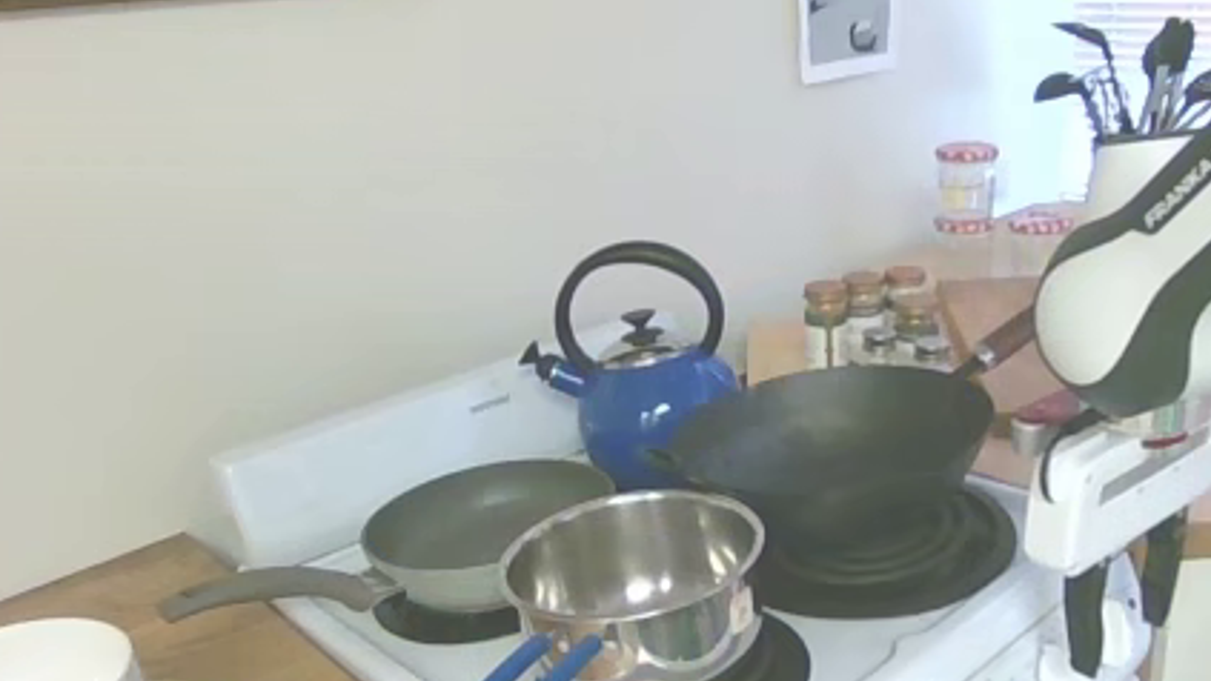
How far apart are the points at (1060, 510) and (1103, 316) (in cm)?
16.3
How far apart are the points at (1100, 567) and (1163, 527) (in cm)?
8.4
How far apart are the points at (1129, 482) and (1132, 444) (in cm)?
2.7
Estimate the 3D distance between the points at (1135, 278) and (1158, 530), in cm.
30.1
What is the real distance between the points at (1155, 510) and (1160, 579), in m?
0.08
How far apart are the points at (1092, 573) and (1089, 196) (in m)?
0.24
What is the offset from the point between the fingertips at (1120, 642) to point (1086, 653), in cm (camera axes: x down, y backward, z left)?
0.2, 2.7, 3.2
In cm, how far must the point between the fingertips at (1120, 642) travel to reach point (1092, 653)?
4.3
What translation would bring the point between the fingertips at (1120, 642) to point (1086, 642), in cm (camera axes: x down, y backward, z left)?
-0.7, 3.2, 3.4
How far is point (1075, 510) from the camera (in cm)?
66.5
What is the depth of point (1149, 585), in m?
0.79
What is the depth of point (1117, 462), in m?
0.68
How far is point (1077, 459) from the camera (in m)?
0.67
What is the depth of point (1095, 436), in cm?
68.7
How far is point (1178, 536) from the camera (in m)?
0.78
